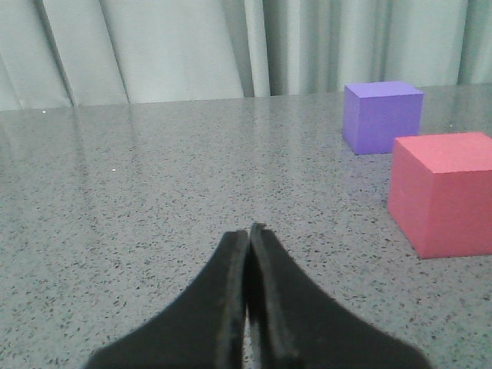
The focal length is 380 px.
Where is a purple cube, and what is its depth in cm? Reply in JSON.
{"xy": [381, 111], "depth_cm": 36.4}
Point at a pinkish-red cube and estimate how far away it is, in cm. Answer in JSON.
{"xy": [440, 201], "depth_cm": 21.7}
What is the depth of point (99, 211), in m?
0.31
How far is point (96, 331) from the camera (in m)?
0.20
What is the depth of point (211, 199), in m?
0.32
